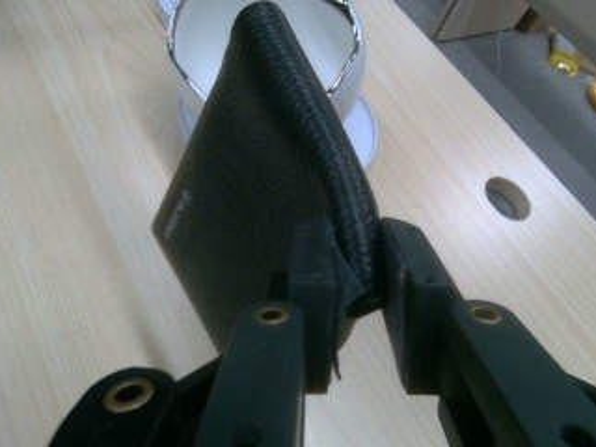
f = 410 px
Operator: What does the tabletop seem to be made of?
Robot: It seems to be made of light-coloured wood or a wood-look laminate.
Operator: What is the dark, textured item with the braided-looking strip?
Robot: A wallet
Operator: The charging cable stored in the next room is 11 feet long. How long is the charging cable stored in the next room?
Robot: 11 feet
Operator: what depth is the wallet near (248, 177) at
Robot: 5.9 inches
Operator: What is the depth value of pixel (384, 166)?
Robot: 13.8 inches
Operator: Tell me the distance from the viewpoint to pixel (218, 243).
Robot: 6.7 inches
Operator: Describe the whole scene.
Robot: A black gripper holds a dark leather-look wallet above a pale wood-grain table. Behind it is a white, round container with a shiny rim, standing on a pale base. The table has a round hole near its edge, and a grey floor with a few yellowish items is visible beyond it.
